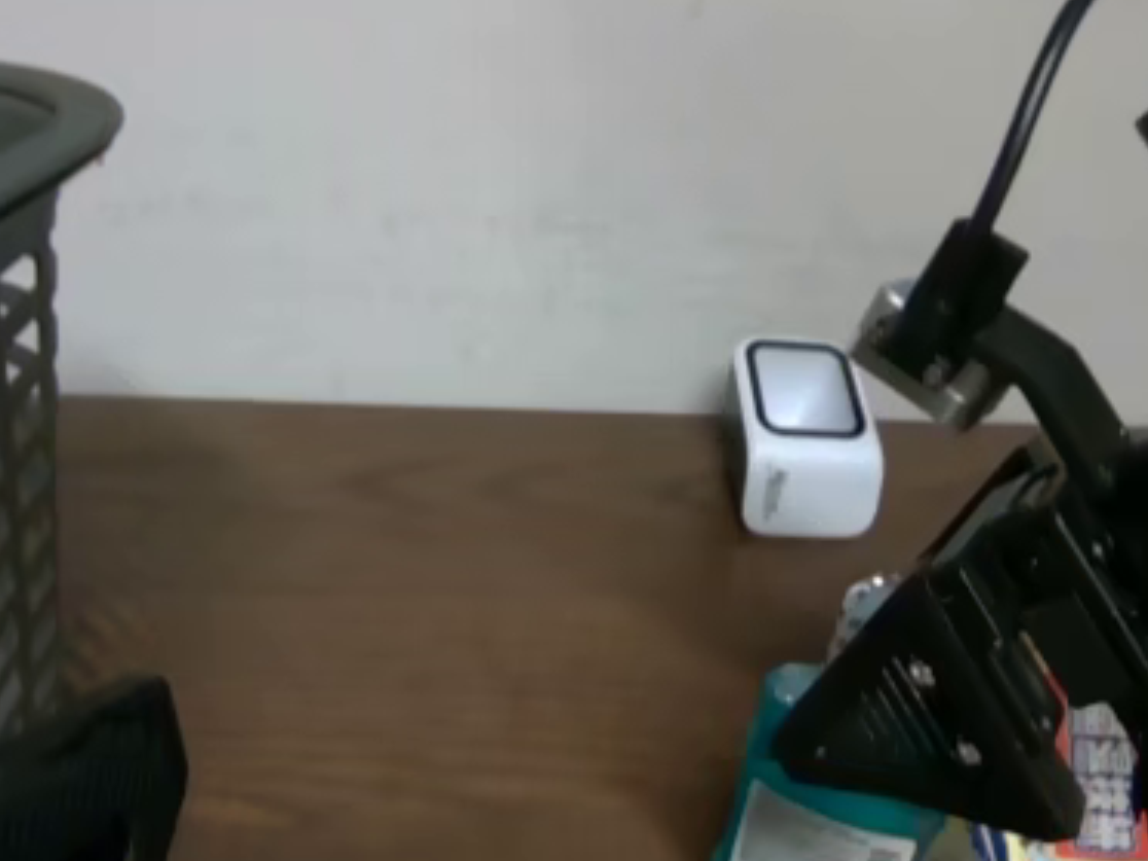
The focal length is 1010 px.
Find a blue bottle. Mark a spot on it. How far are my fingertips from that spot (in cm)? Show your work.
Where the fingertips would meet: at (646, 733), depth ≈ 9.5 cm
Blue bottle: at (822, 844), depth ≈ 34.0 cm
Ahead = object depth - fingertip depth = 34.0 - 9.5 = 24.5 cm
Right of the fingertips ≈ 5.7 cm
Down from the fingertips ≈ 12.5 cm
Distance = √(ahead² + right² + down²) = √(24.5² + 5.7² + 12.5²) = 28.1 cm
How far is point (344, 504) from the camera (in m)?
0.610
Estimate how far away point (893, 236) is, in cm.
71.9
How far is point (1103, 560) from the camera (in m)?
0.244
